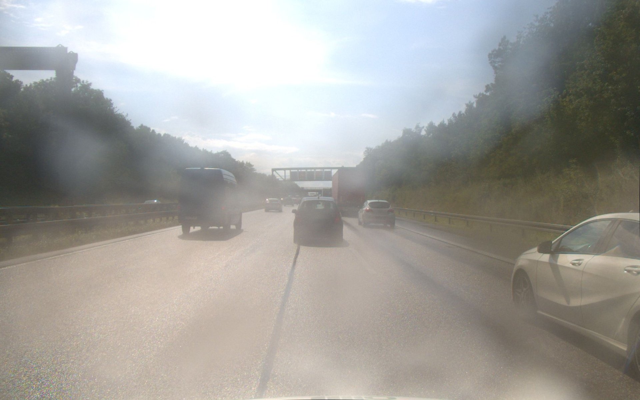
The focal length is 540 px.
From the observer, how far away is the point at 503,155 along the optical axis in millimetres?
39115

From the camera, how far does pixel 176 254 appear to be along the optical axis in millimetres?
14668

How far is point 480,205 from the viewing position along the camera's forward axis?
1518 inches

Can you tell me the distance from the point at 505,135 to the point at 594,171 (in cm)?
1391

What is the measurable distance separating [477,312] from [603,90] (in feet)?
71.5

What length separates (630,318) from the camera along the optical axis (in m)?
4.71

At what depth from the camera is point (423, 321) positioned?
6821 millimetres

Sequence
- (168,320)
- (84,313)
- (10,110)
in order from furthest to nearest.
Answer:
(10,110), (84,313), (168,320)

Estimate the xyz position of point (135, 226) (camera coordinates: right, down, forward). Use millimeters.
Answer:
(-8126, 1227, 23003)

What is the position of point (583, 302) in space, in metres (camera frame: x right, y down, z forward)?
(2.65, 1.03, 5.53)

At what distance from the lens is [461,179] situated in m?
54.6

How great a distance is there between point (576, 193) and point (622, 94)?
5.25 meters

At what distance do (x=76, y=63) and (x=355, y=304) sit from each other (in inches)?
687

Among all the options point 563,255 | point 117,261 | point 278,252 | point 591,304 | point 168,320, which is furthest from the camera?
point 278,252

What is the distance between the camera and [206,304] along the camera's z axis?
25.6 ft

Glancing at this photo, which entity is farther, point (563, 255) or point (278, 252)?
point (278, 252)

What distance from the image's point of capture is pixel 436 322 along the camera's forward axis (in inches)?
266

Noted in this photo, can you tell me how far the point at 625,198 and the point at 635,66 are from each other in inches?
251

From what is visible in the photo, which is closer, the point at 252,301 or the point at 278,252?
the point at 252,301

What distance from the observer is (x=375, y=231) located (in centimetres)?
2589

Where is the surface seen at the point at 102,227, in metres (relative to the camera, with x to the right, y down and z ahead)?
(-8.56, 1.11, 20.65)

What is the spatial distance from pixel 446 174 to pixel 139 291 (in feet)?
175

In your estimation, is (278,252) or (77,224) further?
(77,224)
